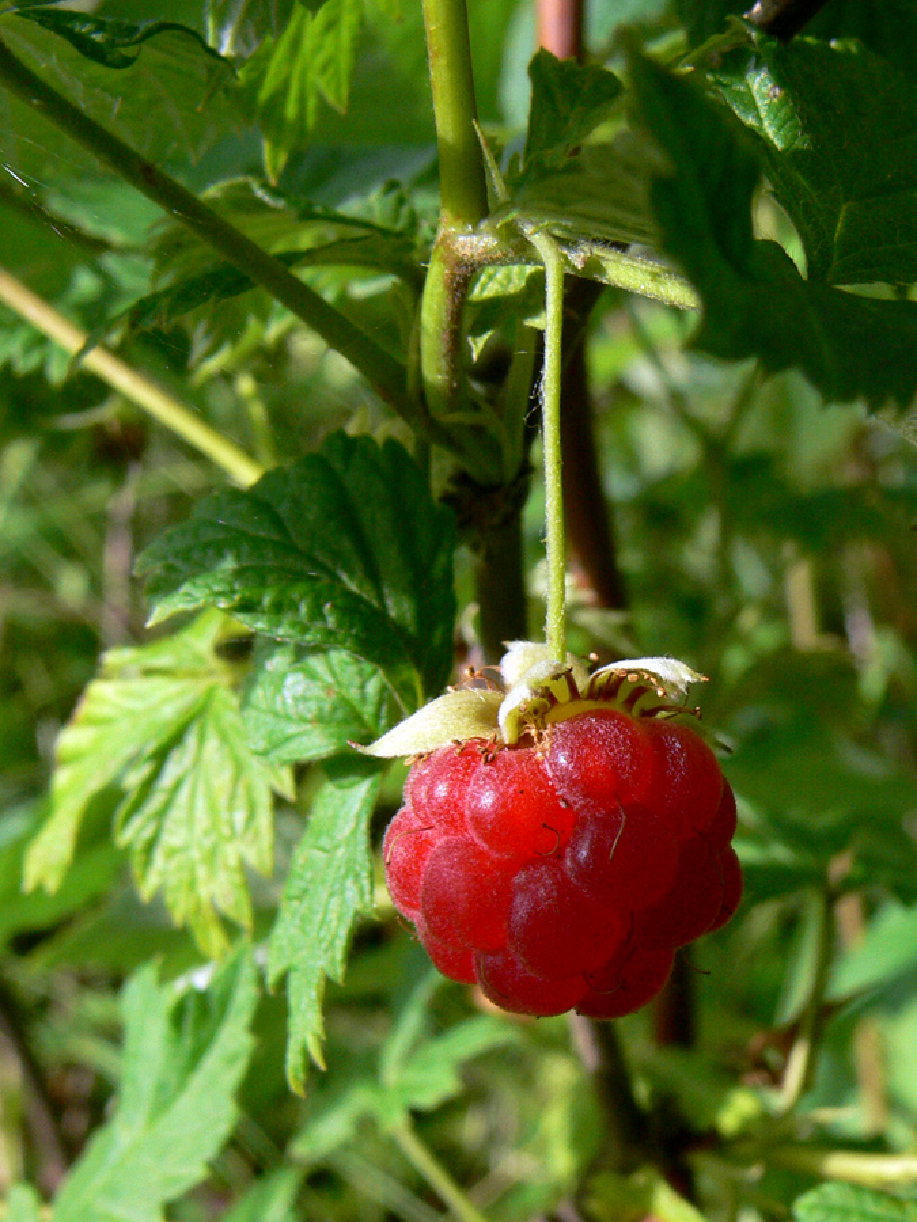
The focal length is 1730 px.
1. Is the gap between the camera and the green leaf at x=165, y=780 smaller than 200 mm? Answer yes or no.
Yes.
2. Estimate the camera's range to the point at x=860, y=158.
3.2 in.
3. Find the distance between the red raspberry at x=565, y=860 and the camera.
3.1 in.
